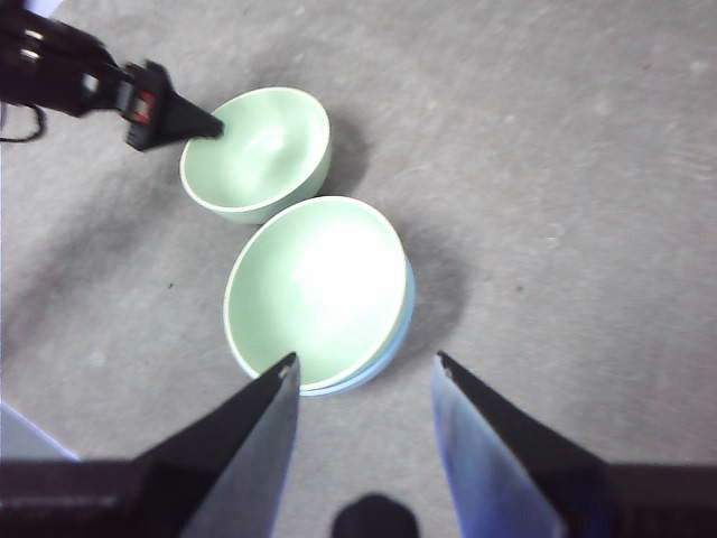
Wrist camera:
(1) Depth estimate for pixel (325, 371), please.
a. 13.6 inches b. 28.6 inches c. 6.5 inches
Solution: a
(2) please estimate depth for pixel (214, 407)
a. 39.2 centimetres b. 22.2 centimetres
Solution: a
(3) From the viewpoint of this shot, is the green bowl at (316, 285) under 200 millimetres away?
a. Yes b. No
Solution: b
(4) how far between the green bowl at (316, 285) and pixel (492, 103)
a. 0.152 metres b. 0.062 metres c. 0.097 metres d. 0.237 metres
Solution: d
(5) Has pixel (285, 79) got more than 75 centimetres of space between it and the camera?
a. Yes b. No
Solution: b
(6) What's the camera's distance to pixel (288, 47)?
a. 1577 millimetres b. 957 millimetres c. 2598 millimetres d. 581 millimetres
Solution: d
